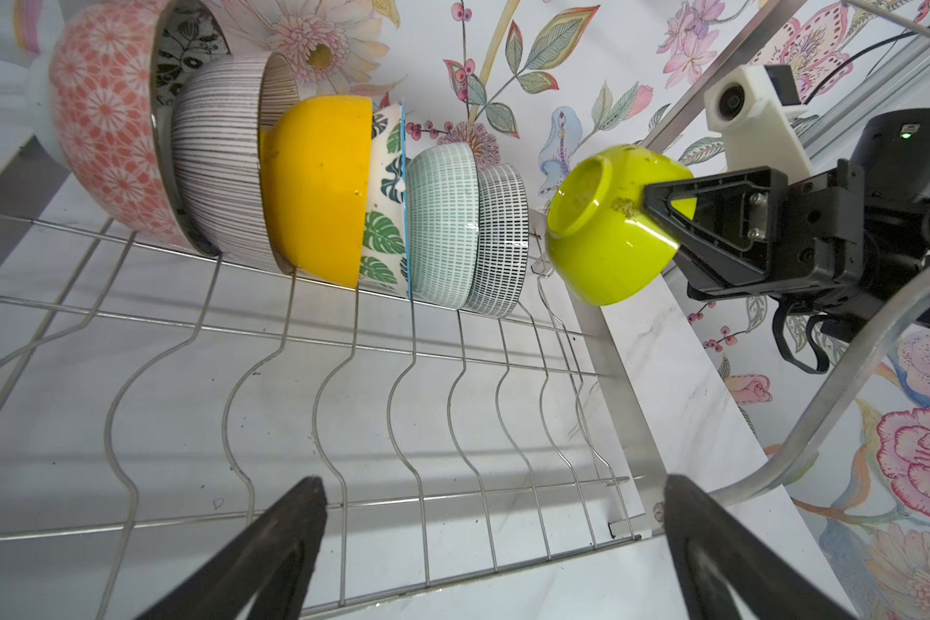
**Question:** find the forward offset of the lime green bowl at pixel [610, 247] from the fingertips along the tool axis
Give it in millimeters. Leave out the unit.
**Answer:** 144

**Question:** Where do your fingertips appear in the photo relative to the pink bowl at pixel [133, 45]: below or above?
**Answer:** below

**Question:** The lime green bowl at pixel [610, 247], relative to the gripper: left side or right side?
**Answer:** right

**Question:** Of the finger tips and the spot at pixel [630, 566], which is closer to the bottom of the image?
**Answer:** the spot at pixel [630, 566]

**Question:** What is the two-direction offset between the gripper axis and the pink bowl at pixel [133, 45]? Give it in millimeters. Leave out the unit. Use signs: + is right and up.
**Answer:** (-141, 109)

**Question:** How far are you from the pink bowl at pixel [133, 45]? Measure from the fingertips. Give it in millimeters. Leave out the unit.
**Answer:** 205

